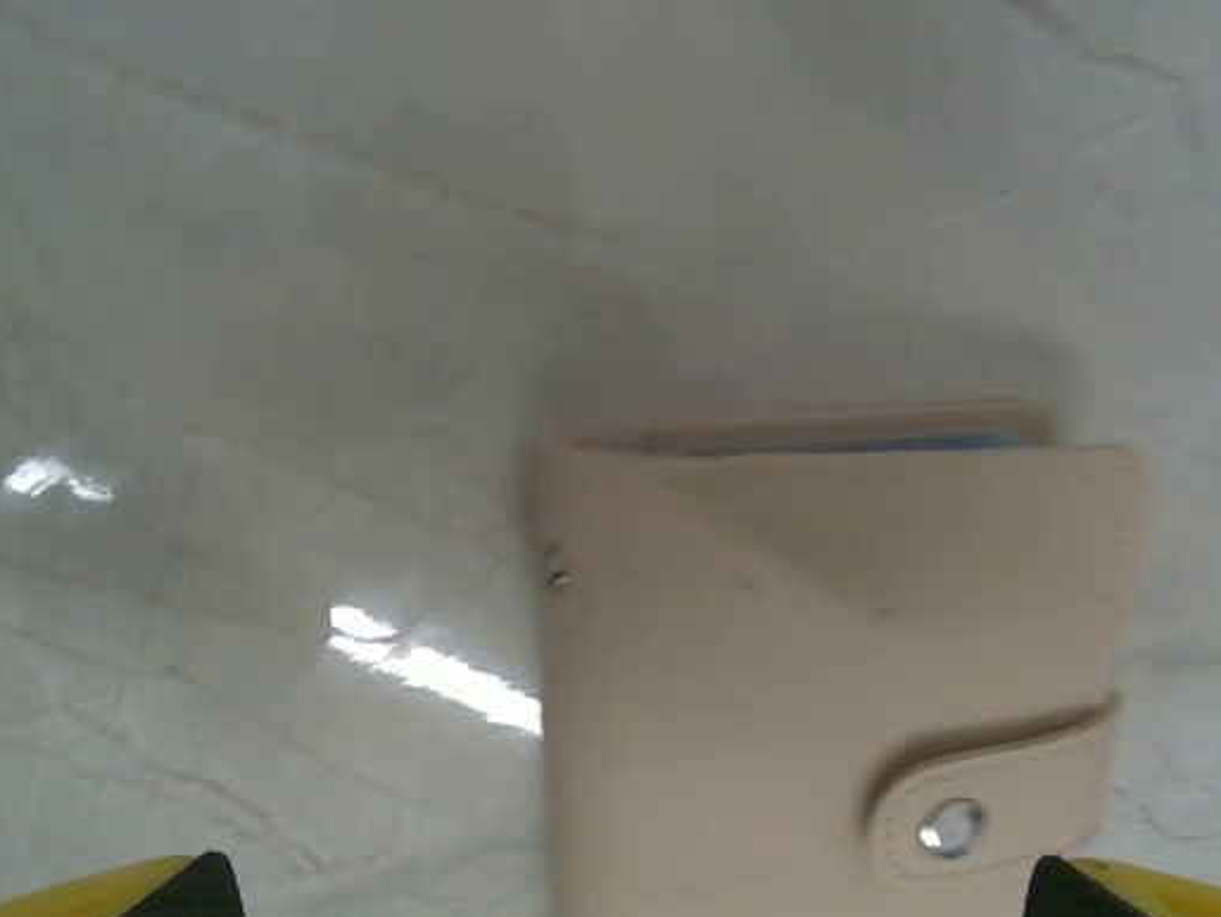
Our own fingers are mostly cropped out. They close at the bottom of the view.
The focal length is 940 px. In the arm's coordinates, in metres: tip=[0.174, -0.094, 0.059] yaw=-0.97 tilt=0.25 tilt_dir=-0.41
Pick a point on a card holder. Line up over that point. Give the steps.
Card holder: pixel (830, 766)
Spot straight below the gripper: (577, 743)
Offset right in the image ≈ 0.034 m
Offset up in the image ≈ -0.004 m
Image right, in the arm's axes = (cos(yaw), sin(yaw)) = (cos(-0.97), sin(-0.97)) = (0.565, -0.825)
Image up, in the arm's axes = (-sin(yaw), cos(yaw)) = (0.825, 0.565)
Move = offset right × image right + offset up × image up = 0.034 × (0.565, -0.825) + (-0.004) × (0.825, 0.565) = (0.016, -0.030) m
New position = tip + move = (0.174, -0.094) + (0.016, -0.030) = (0.190, -0.124) m
Length of the move = √(0.016² + (-0.030)²) = 0.034 m
Lined up before the move (within 0.02 m)? 0.034 ≥ 0.02, so no
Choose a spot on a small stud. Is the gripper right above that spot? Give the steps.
Small stud: pixel (953, 827)
Spot straight below the gripper: (577, 743)
Offset right in the image ≈ 0.052 m
Offset up in the image ≈ -0.015 m
Image right, in the arm's axes = (cos(yaw), sin(yaw)) = (cos(-0.97), sin(-0.97)) = (0.565, -0.825)
Image up, in the arm's axes = (-sin(yaw), cos(yaw)) = (0.825, 0.565)
Move = offset right × image right + offset up × image up = 0.052 × (0.565, -0.825) + (-0.015) × (0.825, 0.565) = (0.017, -0.051) m
New position = tip + move = (0.174, -0.094) + (0.017, -0.051) = (0.191, -0.145) m
Length of the move = √(0.017² + (-0.051)²) = 0.054 m
Lined up (within 0.02 m)? 0.054 ≥ 0.02, so no
